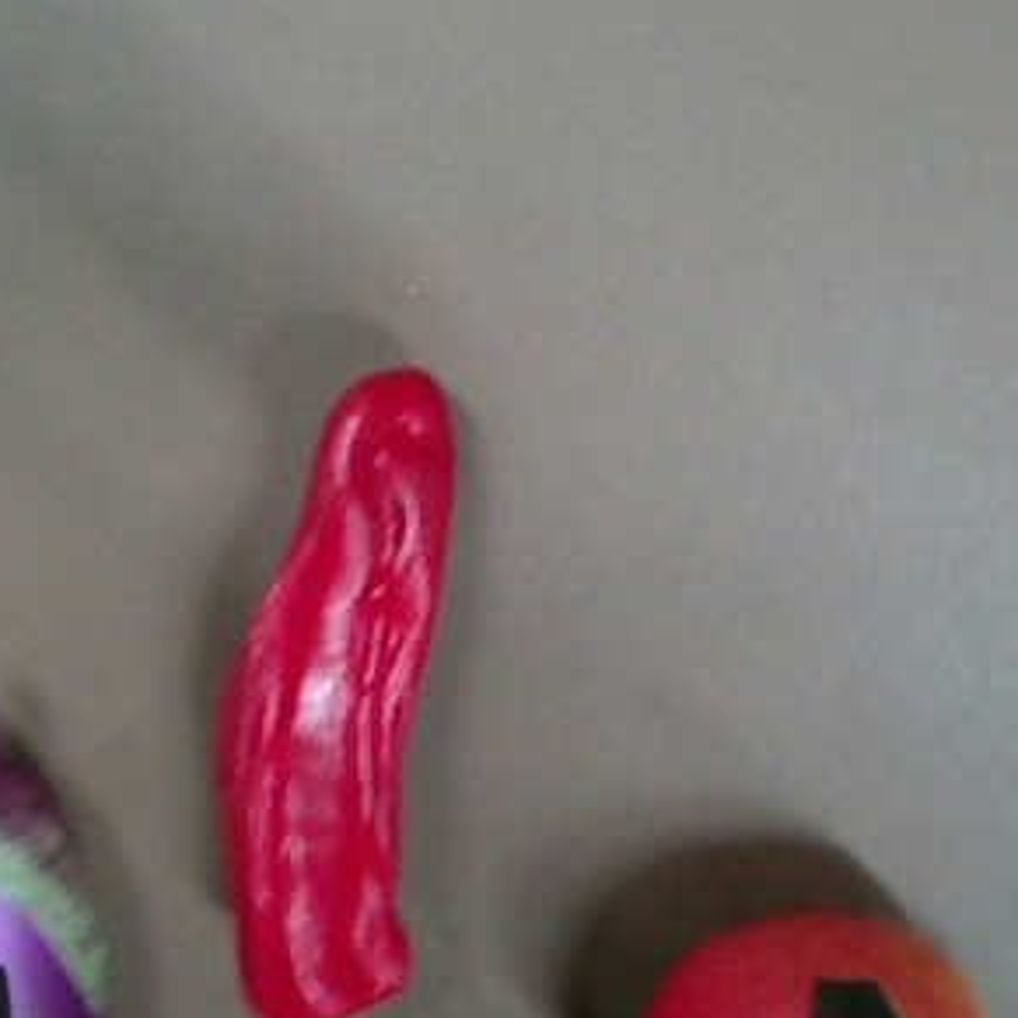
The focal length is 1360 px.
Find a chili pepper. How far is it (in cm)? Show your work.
Position in the image: (320, 694)
Edge pixels: (224, 686), (416, 704)
Size in pixels = sqrt((416 - 224)**2 + (704 - 686)**2) = 193 px
Actual size ~ 3.7 cm
Distance from the camera = focal length * actual size / size in pixels = 1360 * 3.7 / 193 = 26.1 cm
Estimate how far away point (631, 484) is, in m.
0.28
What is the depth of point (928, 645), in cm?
29.0
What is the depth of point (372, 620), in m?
0.26
